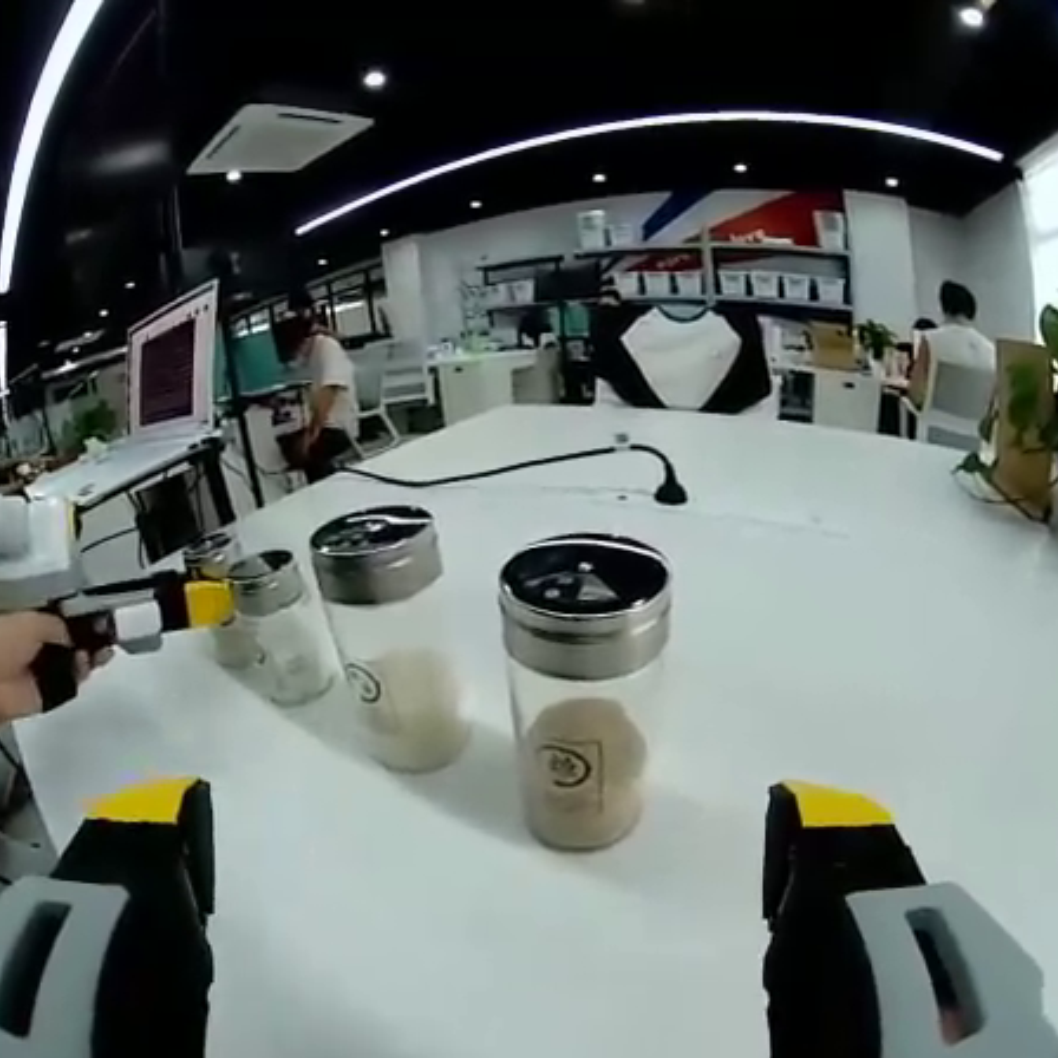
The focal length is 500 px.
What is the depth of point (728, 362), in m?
1.077
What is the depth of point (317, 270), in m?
5.306
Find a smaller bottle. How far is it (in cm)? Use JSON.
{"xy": [275, 619], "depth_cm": 25.7}
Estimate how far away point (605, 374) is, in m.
1.187
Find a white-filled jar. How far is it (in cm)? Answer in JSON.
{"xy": [376, 556], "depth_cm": 18.3}
